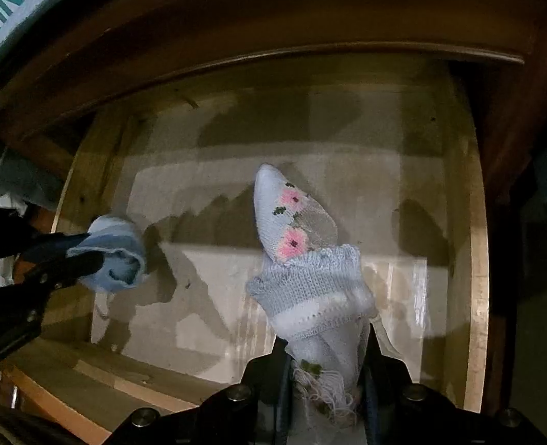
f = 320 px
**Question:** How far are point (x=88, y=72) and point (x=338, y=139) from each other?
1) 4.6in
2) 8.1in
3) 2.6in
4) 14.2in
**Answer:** 2

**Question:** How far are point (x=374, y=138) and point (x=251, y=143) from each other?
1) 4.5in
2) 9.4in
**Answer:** 1

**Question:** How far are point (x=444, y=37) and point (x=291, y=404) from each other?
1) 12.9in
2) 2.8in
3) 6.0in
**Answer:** 3

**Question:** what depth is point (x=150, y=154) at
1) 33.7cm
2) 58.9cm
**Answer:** 1

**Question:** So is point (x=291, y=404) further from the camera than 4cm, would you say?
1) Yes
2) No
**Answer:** 1

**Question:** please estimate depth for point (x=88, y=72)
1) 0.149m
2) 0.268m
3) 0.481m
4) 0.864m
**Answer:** 1

